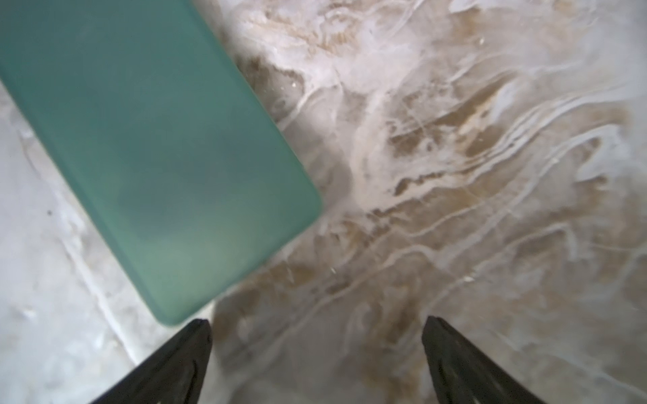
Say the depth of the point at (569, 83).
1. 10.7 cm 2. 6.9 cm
1
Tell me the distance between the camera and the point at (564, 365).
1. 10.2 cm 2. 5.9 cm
1
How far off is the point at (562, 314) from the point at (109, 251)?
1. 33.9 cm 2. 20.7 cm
2
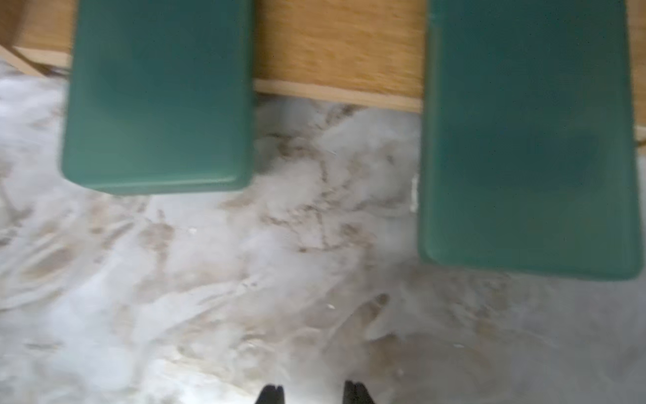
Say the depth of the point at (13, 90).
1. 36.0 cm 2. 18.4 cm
2
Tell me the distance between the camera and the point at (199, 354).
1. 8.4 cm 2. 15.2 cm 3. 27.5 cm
2
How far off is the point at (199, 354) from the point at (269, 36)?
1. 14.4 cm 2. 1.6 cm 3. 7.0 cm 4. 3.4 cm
1
